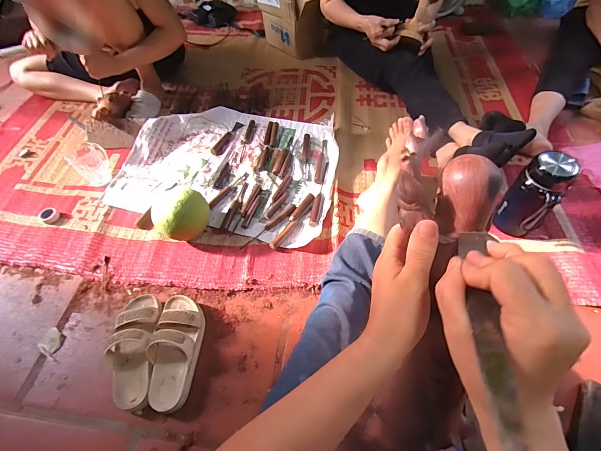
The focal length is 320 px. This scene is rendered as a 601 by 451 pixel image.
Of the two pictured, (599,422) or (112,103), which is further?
(112,103)

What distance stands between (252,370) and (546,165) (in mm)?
748

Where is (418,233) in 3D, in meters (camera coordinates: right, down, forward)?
(0.097, 0.007, 0.265)

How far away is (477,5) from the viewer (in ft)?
4.940

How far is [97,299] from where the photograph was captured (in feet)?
2.542

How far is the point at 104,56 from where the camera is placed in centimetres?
100.3

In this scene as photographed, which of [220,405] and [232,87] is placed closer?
[220,405]

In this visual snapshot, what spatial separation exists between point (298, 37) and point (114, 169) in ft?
2.755

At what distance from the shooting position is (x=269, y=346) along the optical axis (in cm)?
69.2

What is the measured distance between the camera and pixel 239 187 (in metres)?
0.944

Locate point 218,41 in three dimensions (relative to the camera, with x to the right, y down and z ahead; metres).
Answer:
(-0.363, -0.817, 1.432)

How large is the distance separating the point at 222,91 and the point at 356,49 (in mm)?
549

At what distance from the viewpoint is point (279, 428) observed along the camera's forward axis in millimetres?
282

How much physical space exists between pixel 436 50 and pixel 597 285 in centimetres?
106.4

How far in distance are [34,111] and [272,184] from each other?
3.168 feet

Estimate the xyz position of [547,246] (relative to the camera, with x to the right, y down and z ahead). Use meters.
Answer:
(0.588, 0.050, 0.769)

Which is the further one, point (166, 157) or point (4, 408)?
point (166, 157)

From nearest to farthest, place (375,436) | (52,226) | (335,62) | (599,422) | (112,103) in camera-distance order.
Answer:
(375,436), (599,422), (52,226), (112,103), (335,62)

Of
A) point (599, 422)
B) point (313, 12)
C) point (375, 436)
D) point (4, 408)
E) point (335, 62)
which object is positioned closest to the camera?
point (375, 436)

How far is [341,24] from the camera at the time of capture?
1092 mm

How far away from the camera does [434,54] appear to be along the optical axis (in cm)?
132.5

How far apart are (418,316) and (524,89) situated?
1.220 metres

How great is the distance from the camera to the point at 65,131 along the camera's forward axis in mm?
1137
